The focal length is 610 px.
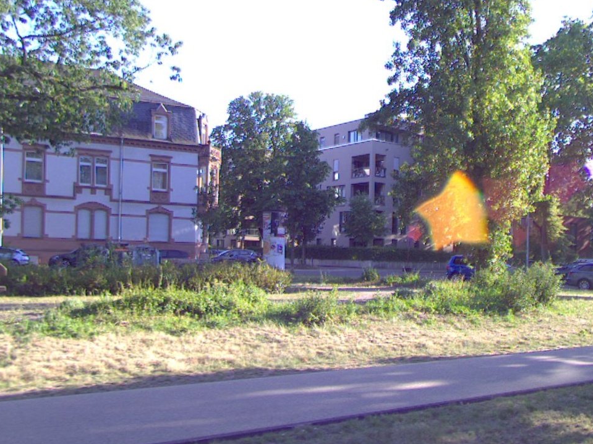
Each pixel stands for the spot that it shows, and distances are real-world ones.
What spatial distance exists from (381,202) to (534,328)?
2144 inches

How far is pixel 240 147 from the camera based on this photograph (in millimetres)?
77379

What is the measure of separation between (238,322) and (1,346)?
10.9 ft

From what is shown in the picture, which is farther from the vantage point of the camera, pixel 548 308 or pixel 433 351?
pixel 548 308

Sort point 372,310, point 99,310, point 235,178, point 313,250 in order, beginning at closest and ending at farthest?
point 99,310, point 372,310, point 313,250, point 235,178

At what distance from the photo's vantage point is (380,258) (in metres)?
57.7

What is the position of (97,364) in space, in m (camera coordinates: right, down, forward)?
(-2.26, 1.55, 6.90)

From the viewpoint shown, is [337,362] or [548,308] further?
[548,308]

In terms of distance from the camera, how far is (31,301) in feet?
39.4

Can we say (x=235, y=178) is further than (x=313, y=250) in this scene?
Yes

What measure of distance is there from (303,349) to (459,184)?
617 inches

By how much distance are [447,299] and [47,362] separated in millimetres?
8139

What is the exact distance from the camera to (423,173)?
23855mm

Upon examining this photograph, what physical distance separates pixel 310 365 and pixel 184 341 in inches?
71.4

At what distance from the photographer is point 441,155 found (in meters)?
23.8

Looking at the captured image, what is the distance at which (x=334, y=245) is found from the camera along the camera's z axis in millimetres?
60621

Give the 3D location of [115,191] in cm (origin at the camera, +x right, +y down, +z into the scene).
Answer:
(-1351, -216, 4619)

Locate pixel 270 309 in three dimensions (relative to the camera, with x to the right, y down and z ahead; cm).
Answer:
(-43, 142, 1014)

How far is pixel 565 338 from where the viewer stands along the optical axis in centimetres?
1030

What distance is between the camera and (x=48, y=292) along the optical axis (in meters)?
14.5

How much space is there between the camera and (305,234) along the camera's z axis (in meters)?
58.5

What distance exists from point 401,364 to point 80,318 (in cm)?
461

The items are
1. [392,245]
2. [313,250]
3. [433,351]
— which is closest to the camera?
[433,351]
